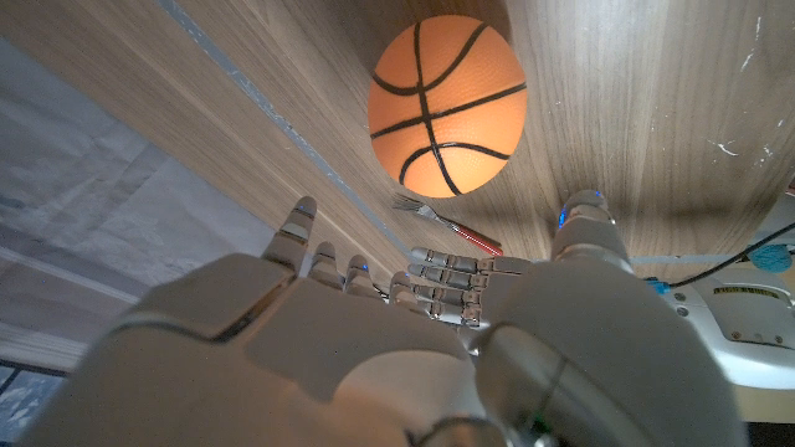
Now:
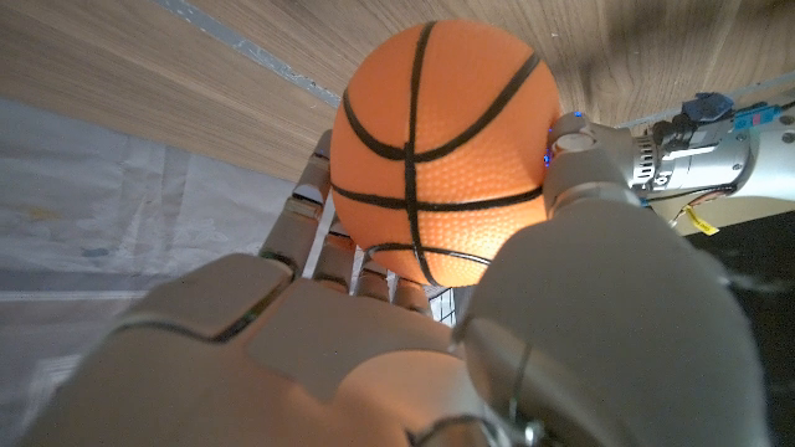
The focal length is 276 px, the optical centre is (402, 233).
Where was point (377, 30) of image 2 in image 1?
[347, 99]
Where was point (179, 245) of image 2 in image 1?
[106, 230]
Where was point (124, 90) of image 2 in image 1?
[128, 79]
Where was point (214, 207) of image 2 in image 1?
[165, 210]
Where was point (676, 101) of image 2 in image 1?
hidden
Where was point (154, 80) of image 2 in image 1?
[156, 79]
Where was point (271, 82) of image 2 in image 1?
[255, 114]
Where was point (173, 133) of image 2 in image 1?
[159, 132]
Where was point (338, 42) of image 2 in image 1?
[315, 99]
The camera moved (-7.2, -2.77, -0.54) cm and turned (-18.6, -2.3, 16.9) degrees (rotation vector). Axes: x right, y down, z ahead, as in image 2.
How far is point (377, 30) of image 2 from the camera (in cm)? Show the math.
Match in image 1: (347, 99)
Lens distortion: small, but non-square pixels can throw off triangulation
Depth ≈ 24.2 cm
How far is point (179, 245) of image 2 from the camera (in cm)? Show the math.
Match in image 1: (106, 230)
Lens distortion: small
With the camera's turn undone = (106, 230) rotated by (18.6, 2.3, -16.9) degrees = (126, 225)
Disparity in x = 126 − 179 = -53 px
Pixels from centre = 126 − 402 = -276 px
Depth = (focal length × move right − pixels from centre × move ahead) ÷ disparity = (276 × (-7.2) − (-276) × (-0.54)) ÷ (-53) = (-1987.2 − 149.04) ÷ (-53) = -2136.24 ÷ (-53) = 40.3 cm
